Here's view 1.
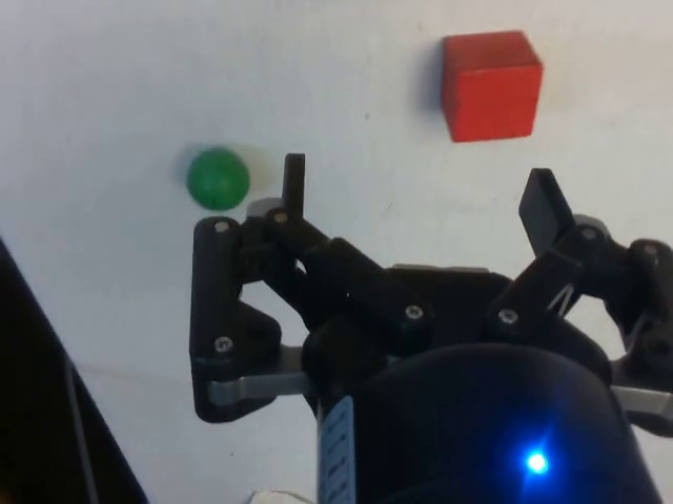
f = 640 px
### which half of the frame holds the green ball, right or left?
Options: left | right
left

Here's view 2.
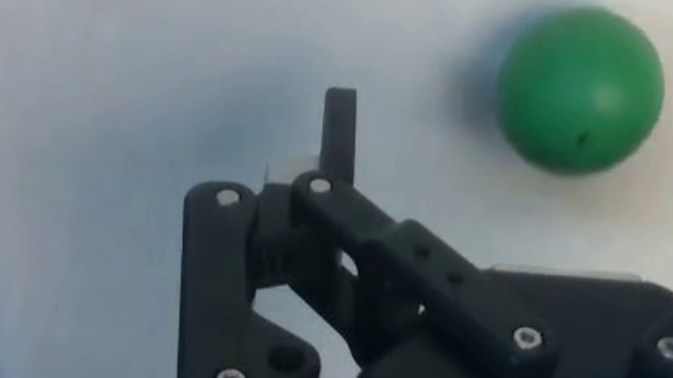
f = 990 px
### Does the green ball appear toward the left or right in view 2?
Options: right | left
right

